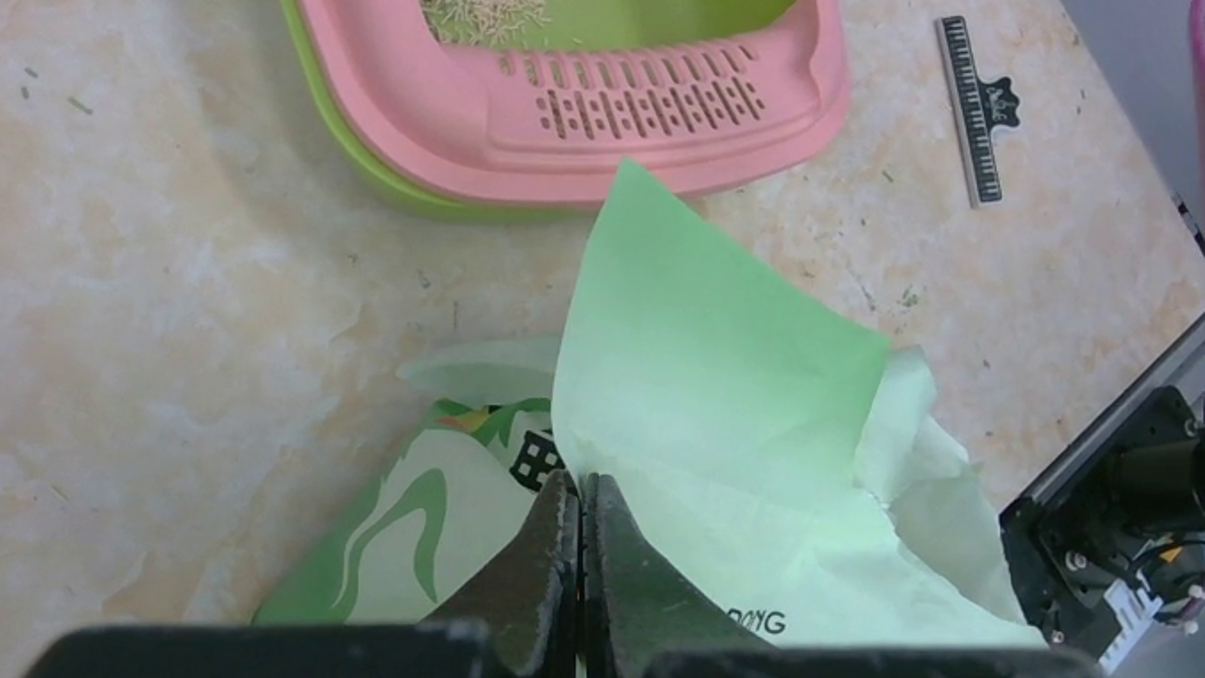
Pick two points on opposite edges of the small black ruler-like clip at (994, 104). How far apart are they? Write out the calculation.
Real size ≈ 4.7 cm
Edge pixels: (955, 113), (1018, 100)
Size in pixels = √((1018 − 955)² + (113 − 100)²) = 64 px
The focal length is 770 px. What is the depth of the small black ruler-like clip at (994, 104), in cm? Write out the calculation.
Distance from the camera = focal length × real size / size in pixels = 770 × 4.7 / 64 = 56.5 cm
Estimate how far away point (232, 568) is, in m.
0.34
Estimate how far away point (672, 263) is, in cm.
16.6
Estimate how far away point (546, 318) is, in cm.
42.0
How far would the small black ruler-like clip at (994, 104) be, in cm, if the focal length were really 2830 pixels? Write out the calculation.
Distance from the camera = focal length × real size / size in pixels = 2830 × 4.7 / 64 = 207.8 cm
